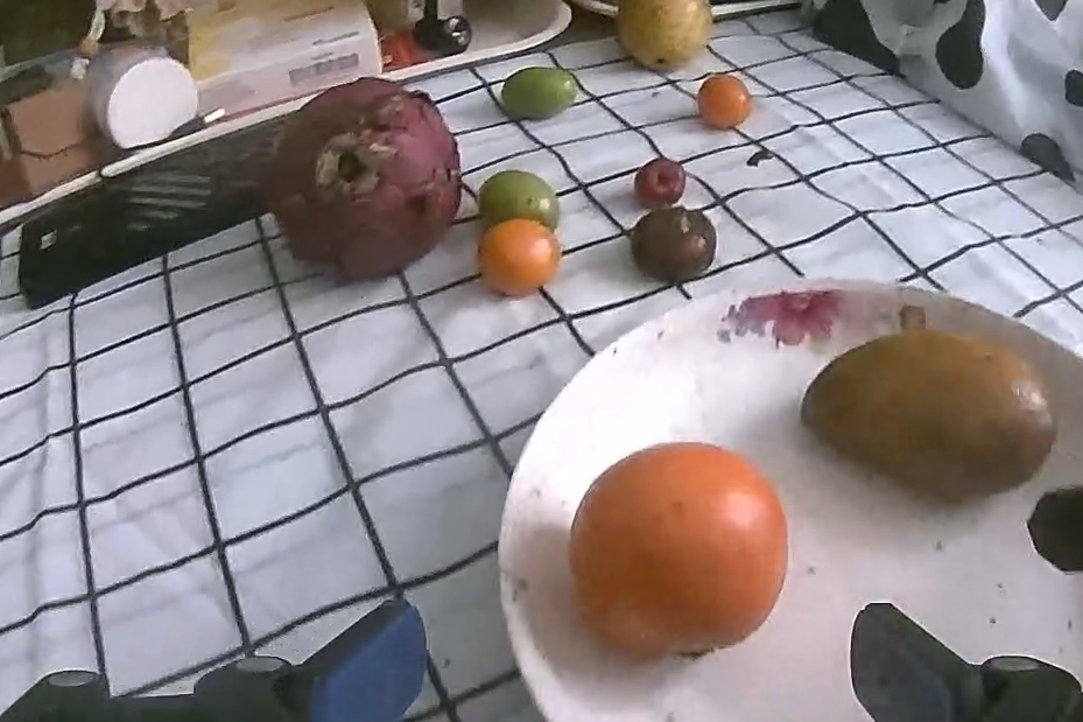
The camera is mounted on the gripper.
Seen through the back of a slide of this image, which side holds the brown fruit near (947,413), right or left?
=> left
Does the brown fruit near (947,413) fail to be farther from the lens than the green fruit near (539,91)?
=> yes
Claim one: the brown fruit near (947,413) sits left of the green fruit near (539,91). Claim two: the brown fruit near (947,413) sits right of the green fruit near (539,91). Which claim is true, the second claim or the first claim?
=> the second claim
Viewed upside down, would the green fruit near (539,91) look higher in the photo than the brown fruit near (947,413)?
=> no
